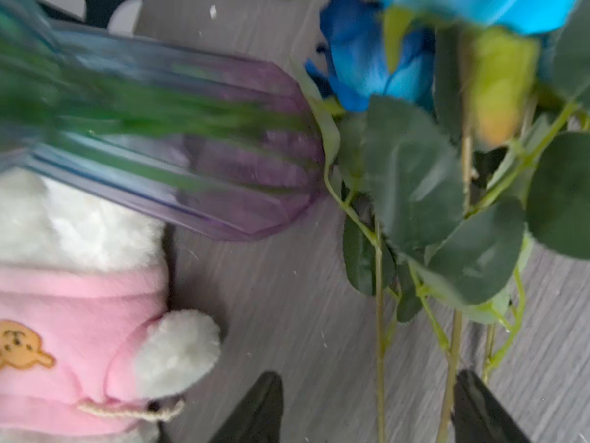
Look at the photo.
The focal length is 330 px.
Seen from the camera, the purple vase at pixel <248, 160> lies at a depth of 154 millimeters.
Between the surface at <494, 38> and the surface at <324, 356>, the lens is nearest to the surface at <494, 38>.
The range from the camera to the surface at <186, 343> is 226 millimeters.
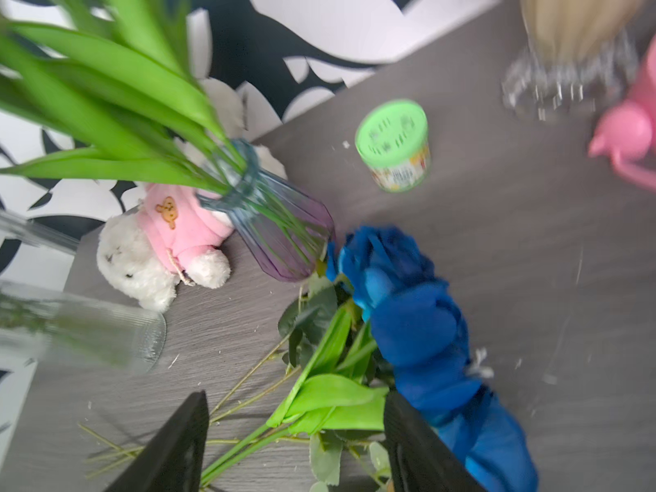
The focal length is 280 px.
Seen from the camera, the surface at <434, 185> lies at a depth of 289 millimeters.
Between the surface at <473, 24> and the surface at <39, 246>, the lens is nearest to the surface at <473, 24>.
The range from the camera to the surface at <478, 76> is 319 millimeters.
